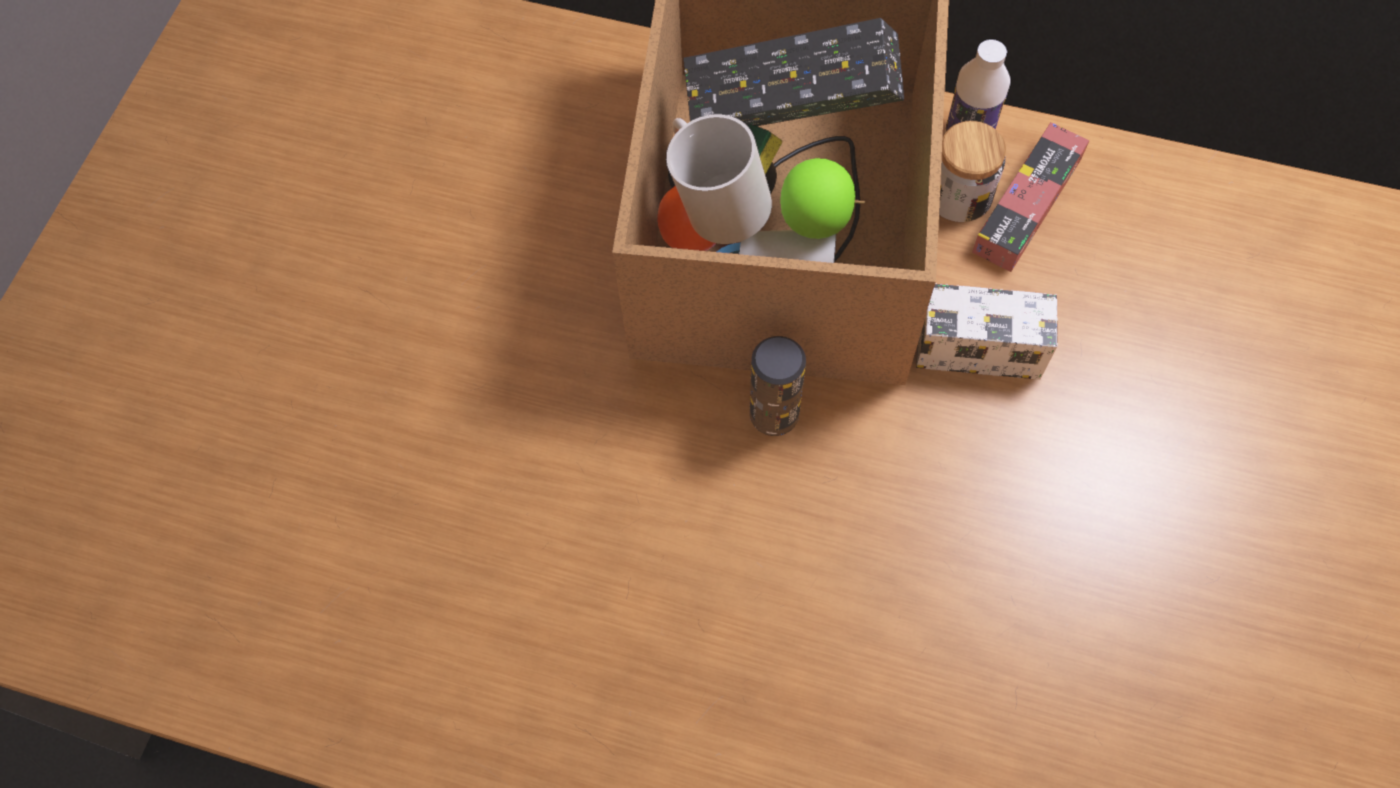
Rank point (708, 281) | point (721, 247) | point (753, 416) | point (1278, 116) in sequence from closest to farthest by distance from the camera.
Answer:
point (708, 281) → point (753, 416) → point (721, 247) → point (1278, 116)

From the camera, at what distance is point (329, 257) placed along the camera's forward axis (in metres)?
1.430

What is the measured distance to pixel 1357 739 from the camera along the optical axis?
1.180 metres

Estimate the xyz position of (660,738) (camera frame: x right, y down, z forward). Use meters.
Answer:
(-0.038, 0.328, 1.194)

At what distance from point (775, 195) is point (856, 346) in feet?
0.849

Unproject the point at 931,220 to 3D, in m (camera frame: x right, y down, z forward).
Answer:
(0.217, -0.163, 1.175)

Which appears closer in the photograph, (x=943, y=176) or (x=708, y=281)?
(x=708, y=281)

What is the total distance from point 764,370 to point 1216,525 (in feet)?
1.616

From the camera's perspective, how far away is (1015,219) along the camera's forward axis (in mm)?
1387

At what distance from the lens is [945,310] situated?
1295mm

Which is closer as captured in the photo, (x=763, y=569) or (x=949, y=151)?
(x=763, y=569)

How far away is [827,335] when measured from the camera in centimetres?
126.5

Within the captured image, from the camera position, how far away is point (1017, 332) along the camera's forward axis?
4.208 feet

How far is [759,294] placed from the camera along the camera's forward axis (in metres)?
1.206

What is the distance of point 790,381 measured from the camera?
1.207 meters

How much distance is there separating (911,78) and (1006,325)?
0.368 m

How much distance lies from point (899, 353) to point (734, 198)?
0.239 meters
